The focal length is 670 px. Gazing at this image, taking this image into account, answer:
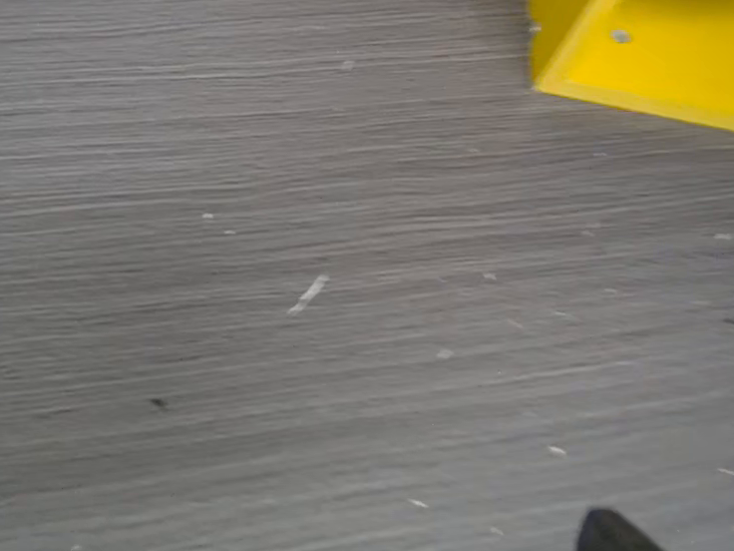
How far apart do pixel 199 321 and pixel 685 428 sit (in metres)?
0.203

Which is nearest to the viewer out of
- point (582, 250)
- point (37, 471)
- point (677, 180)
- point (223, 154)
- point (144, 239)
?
point (37, 471)

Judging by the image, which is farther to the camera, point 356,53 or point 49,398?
point 356,53

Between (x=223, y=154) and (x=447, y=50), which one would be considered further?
(x=447, y=50)

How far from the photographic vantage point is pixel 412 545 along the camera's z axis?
0.886 feet

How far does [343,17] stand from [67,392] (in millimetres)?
232

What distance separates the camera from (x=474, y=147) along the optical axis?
345mm

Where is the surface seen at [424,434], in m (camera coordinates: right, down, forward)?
(0.020, 0.057, 0.286)

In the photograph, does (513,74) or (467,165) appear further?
(513,74)

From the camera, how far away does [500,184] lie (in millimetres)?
340

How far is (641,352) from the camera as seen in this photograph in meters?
0.321

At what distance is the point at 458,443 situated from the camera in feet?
0.945

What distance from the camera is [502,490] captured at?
285mm

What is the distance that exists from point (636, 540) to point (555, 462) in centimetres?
20.7

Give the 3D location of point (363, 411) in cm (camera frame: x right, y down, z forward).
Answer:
(-0.4, 4.9, 28.3)

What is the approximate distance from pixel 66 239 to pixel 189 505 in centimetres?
11.7

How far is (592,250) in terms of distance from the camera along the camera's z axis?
33.7 cm

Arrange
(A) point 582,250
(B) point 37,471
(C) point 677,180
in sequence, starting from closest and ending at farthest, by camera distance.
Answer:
(B) point 37,471
(A) point 582,250
(C) point 677,180

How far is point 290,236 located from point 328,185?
3.2 cm

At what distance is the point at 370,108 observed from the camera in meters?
0.341

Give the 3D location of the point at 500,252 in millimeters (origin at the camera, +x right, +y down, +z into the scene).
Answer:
(58, -13, 326)

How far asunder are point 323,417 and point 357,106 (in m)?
0.148

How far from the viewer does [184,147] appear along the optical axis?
308 millimetres
